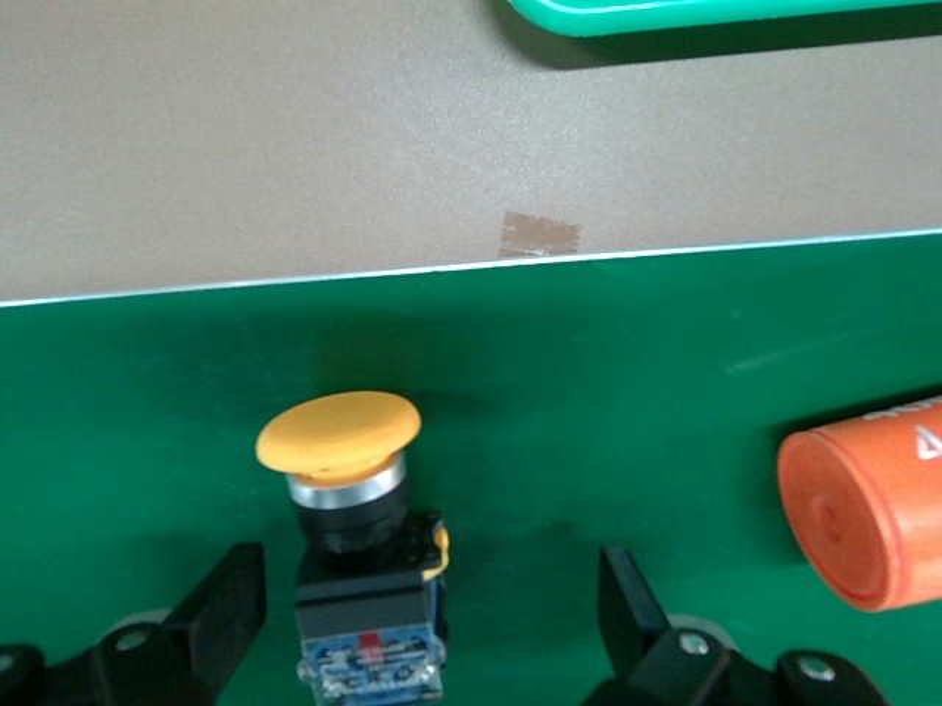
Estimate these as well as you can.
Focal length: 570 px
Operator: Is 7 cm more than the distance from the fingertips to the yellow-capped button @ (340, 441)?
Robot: yes
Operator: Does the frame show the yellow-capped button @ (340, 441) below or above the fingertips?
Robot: The yellow-capped button @ (340, 441) appears above the fingertips in the frame.
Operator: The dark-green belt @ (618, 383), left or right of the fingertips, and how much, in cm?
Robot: That's 5.0 cm to the right.
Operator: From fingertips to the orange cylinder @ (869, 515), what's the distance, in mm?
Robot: My estimate: 111 mm.
